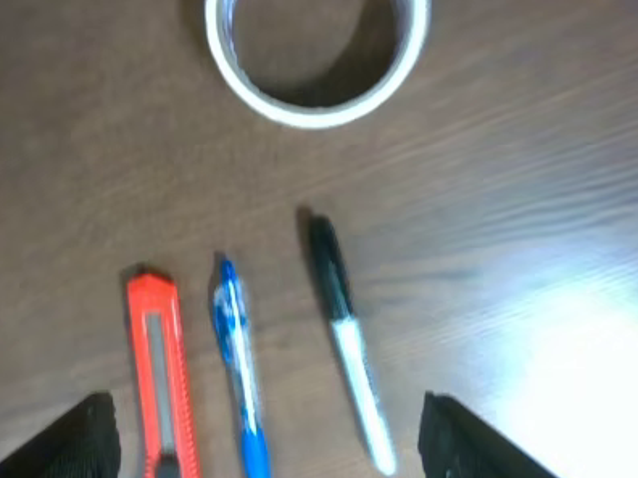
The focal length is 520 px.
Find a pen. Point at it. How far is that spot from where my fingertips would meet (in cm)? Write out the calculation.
Where the fingertips would meet: pixel (271, 418), depth ≈ 9.5 cm
Pen: pixel (326, 253), depth ≈ 24.9 cm
Ahead = object depth - fingertip depth = 24.9 - 9.5 = 15.4 cm
Right of the fingertips ≈ 2.6 cm
Down from the fingertips ≈ -2.2 cm
Total distance = √(ahead² + right² + down²) = √(15.4² + 2.6² + (-2.2)²) = 15.8 cm
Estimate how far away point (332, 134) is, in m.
0.24
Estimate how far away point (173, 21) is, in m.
0.24
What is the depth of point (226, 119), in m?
0.25
